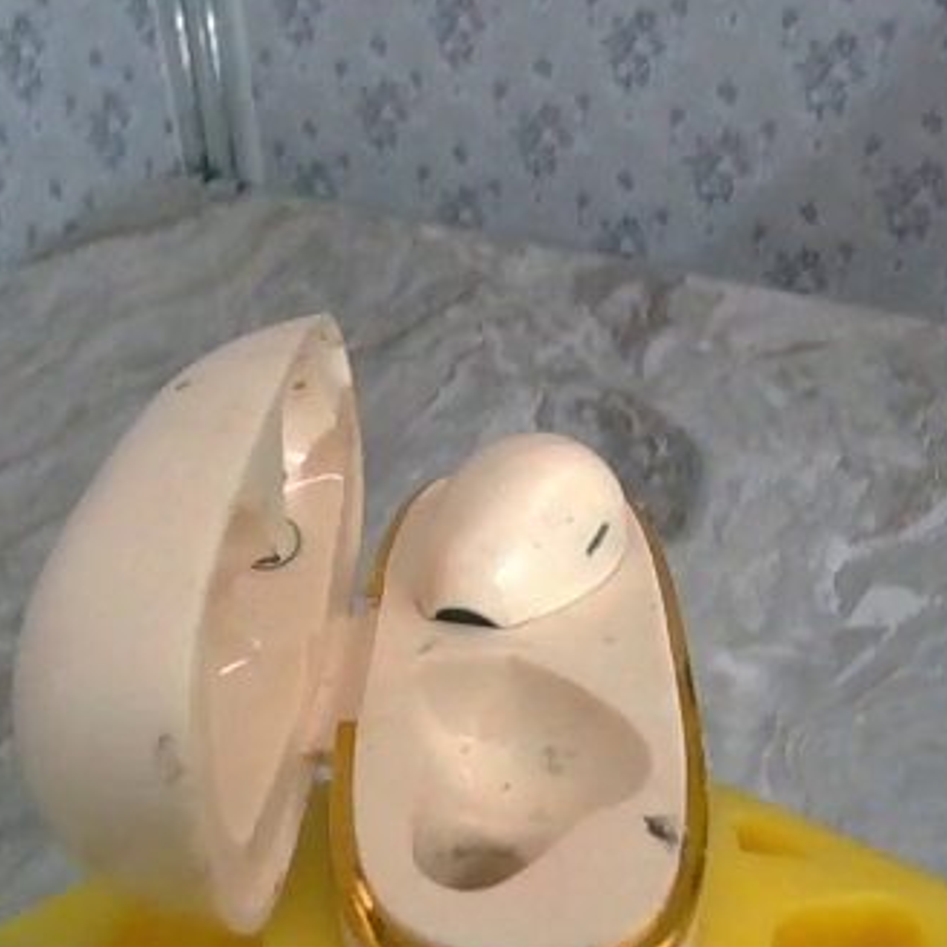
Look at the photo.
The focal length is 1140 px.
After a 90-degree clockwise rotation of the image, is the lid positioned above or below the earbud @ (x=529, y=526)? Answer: Above.
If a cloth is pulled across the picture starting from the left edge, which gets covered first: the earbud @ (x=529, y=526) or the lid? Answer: The lid.
